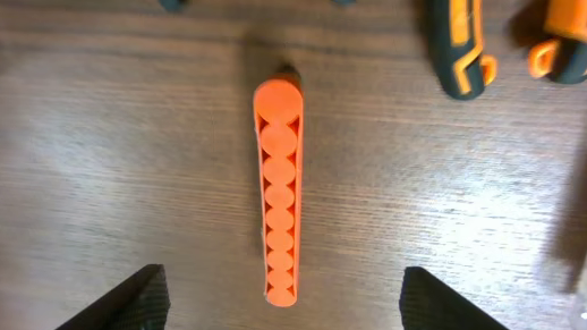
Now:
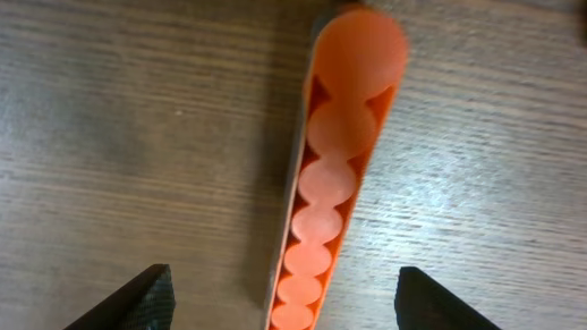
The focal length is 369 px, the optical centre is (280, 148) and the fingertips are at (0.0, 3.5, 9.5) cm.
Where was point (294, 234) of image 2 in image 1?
[267, 203]
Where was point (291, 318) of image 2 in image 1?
[279, 261]
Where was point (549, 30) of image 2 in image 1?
[407, 70]
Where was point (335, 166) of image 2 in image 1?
[279, 160]
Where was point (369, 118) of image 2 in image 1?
[292, 132]
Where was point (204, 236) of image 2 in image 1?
[229, 213]
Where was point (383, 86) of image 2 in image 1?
[293, 115]
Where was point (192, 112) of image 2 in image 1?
[212, 137]
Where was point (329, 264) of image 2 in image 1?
[292, 223]
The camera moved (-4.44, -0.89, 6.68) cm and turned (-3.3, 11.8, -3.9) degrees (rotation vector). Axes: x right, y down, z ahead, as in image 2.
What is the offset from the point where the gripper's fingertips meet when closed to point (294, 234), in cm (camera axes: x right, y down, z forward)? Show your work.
Match in image 1: (267, 203)
Lens distortion: small
With the camera's turn undone = (267, 203) rotated by (3.3, -11.8, 3.9) degrees = (187, 179)
Parallax in x = 187 - 294 = -107 px
Pixels from centre = 187 - 280 = -93 px
Depth = (focal length · move right - pixels from centre · move ahead) / parallax = (369 · (-4.44) - (-93) · 6.68) / (-107) = (-1638.36 - (-621.24)) / (-107) = -1017.12 / (-107) = 9.5 cm
Right of the camera = (x - centre x) · depth / focal length = (294 - 280) · 9.5 / 369 = 0.4 cm
Down from the camera = (y - centre y) · depth / focal length = (234 - 148) · 9.5 / 369 = 2.2 cm
Offset = (right, down, depth) - fingertips = (0.4, 2.2, 9.5) - (0.0, 3.5, 9.5) = (0.4, -1.3, 0.0) cm
Between the fingers? maybe
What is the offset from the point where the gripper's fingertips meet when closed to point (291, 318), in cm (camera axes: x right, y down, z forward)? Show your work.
Match in image 1: (279, 261)
Lens distortion: small
With the camera's turn undone = (279, 261) rotated by (3.3, -11.8, 3.9) degrees = (195, 238)
Parallax in x = 195 - 291 = -96 px
Pixels from centre = 195 - 280 = -85 px
Depth = (focal length · move right - pixels from centre · move ahead) / parallax = (369 · (-4.44) - (-85) · 6.68) / (-96) = (-1638.36 - (-567.8)) / (-96) = -1070.56 / (-96) = 11.2 cm
Right of the camera = (x - centre x) · depth / focal length = (291 - 280) · 11.2 / 369 = 0.3 cm
Down from the camera = (y - centre y) · depth / focal length = (318 - 148) · 11.2 / 369 = 5.2 cm
Offset = (right, down, depth) - fingertips = (0.3, 5.2, 11.2) - (0.0, 3.5, 9.5) = (0.3, 1.7, 1.7) cm
Between the fingers? no
